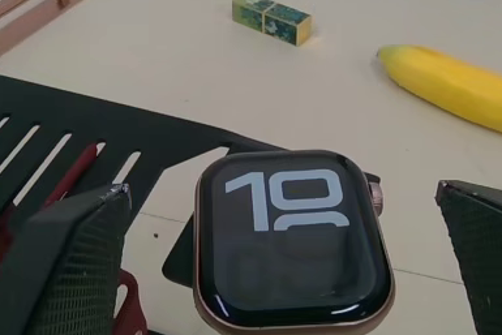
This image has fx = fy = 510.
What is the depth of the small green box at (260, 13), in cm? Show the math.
Real span ≈ 7.6 cm
Edges: (233, 4), (310, 32)
Span in the image = √((310 - 233)² + (32 - 4)²) = 82 px
Distance = focal length · real span / span in the image = 510 · 7.6 / 82 = 47.3 cm
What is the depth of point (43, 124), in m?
0.13
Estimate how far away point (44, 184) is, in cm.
12.3
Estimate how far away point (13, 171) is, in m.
0.12
